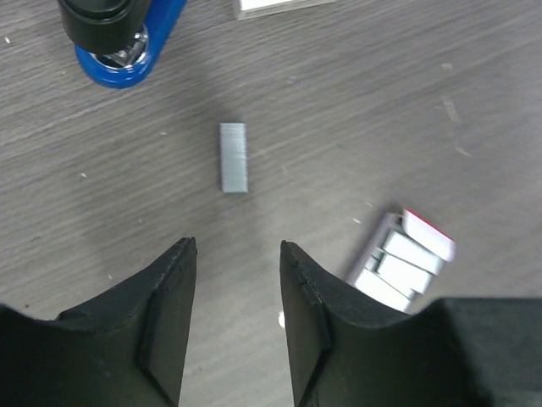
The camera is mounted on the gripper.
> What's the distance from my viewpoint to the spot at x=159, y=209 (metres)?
roughly 0.184 m
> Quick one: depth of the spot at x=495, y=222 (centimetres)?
roughly 23.5 cm
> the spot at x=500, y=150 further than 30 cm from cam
no
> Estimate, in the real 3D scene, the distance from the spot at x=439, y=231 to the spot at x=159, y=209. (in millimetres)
roughly 152 mm
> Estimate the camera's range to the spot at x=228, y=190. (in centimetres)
roughly 18.7 cm
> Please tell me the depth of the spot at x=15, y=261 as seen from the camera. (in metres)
roughly 0.168 m
